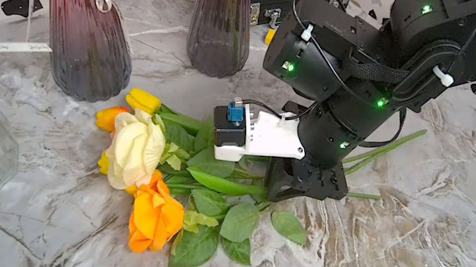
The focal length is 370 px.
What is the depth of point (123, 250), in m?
0.40
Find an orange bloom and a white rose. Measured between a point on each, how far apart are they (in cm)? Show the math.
Orange bloom: at (155, 224), depth ≈ 37.8 cm
White rose: at (136, 148), depth ≈ 38.7 cm
Gap across the image ≈ 7.5 cm
Depth gap = 38.7 − 37.8 = 0.9 cm
Straight-line distance = √(gap across the image² + depth gap²) = √(7.5² + 0.9²) = 7.6 cm
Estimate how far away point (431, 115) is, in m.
0.66
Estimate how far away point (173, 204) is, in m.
0.39
